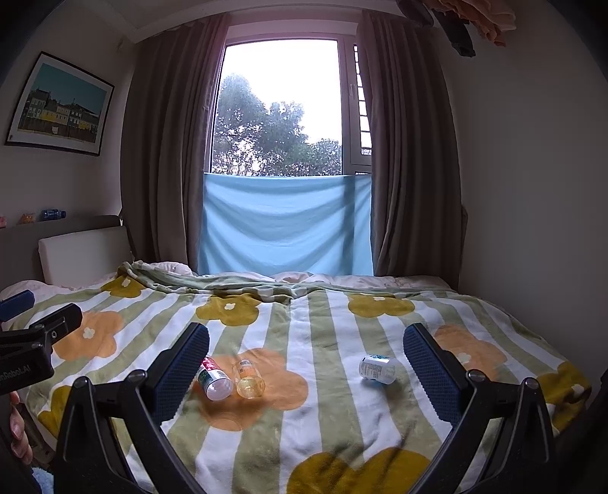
Input: farther from camera: point (483, 184) or point (315, 148)?
Output: Point (315, 148)
Input: For this image, determine the depth of point (337, 190). A rough figure will do.
Output: About 1.4 m
Input: Order point (335, 171) and point (380, 176) by distance to the camera: which is closest?
Output: Point (380, 176)
Input: quick q: point (346, 195) under 0.7 m from the cam? True or false?
Output: False
Input: Please determine how far apart point (230, 116) and point (346, 195) are. A rough figure will do.
Output: About 0.9 m
